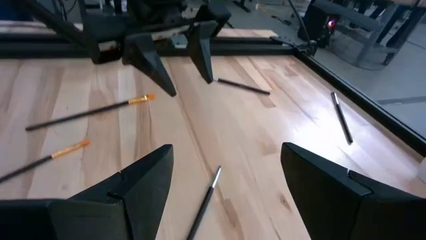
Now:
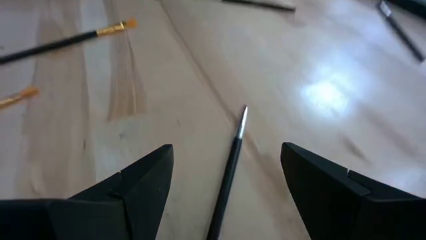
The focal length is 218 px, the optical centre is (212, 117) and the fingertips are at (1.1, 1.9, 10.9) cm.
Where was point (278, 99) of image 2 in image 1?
[243, 163]
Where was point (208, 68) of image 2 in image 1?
[199, 135]
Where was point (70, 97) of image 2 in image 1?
[109, 148]
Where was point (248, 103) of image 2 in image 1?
[222, 164]
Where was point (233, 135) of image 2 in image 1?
[209, 185]
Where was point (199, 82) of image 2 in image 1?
[192, 145]
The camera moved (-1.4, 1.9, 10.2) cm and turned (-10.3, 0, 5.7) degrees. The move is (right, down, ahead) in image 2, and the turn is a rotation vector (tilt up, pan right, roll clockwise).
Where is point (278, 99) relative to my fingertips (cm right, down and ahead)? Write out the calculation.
In image 1: (243, 163)
Lens distortion: small
Corrected for the turn = (243, 163) rotated by (10.3, 0, -5.7) degrees = (245, 120)
Shift in x = 245 - 278 = -33 px
Pixels from centre = 245 - 212 = 33 px
Depth = (focal length * move right - pixels from centre * move ahead) / shift = (218 * (-1.4) - 33 * 10.2) / (-33) = (-305.2 - 336.6) / (-33) = -641.8 / (-33) = 19.4 cm
Right of the camera = (x - centre x) * depth / focal length = (278 - 212) * 19.4 / 218 = 5.9 cm
Down from the camera = (y - centre y) * depth / focal length = (99 - 117) * 19.4 / 218 = -1.6 cm
Offset = (right, down, depth) - fingertips = (5.9, -1.6, 19.4) - (1.1, 1.9, 10.9) = (4.8, -3.5, 8.5) cm
Between the fingers? no
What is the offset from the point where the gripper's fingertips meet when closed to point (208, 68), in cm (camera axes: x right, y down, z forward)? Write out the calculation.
In image 1: (199, 135)
Lens distortion: small
Corrected for the turn = (199, 135) rotated by (10.3, 0, -5.7) degrees = (199, 97)
Shift in y = 97 - 68 = 29 px
Pixels from centre = 97 - 117 = -20 px
Depth = (focal length * move down - pixels from centre * move ahead) / shift = (218 * 1.9 - (-20) * 10.2) / 29 = (414.2 - (-204)) / 29 = 618.2 / 29 = 21.3 cm
Right of the camera = (x - centre x) * depth / focal length = (208 - 212) * 21.3 / 218 = -0.4 cm
Down from the camera = (y - centre y) * depth / focal length = (68 - 117) * 21.3 / 218 = -4.8 cm
Offset = (right, down, depth) - fingertips = (-0.4, -4.8, 21.3) - (1.1, 1.9, 10.9) = (-1.5, -6.7, 10.4) cm
Between the fingers? no
